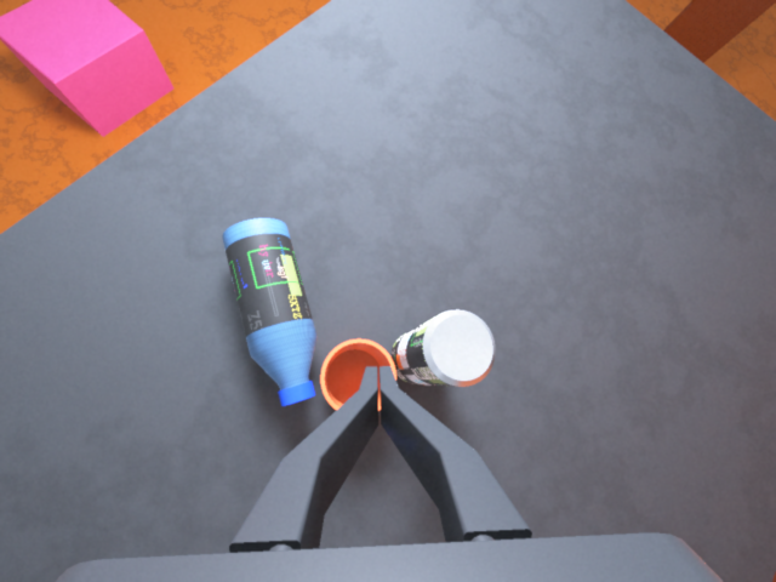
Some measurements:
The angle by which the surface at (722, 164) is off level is 0°.
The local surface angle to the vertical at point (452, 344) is 90°.
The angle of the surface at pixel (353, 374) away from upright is 90°.
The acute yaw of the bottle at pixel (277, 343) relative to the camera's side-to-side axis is 72°.
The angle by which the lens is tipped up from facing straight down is 17°.
